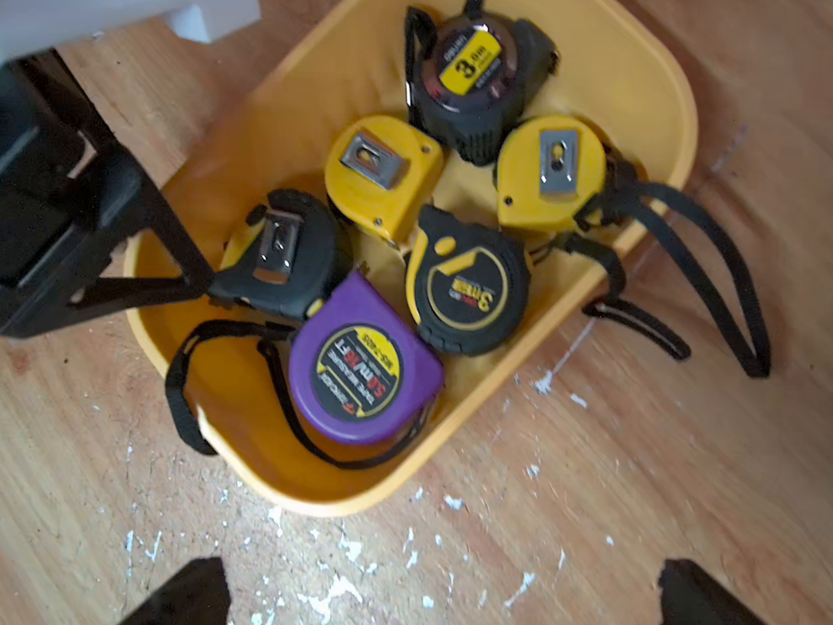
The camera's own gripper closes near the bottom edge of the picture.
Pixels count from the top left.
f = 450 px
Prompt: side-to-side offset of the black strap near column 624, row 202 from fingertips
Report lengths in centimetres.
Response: right by 7.2cm

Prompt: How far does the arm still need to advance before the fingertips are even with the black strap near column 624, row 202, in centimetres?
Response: about 13.0cm

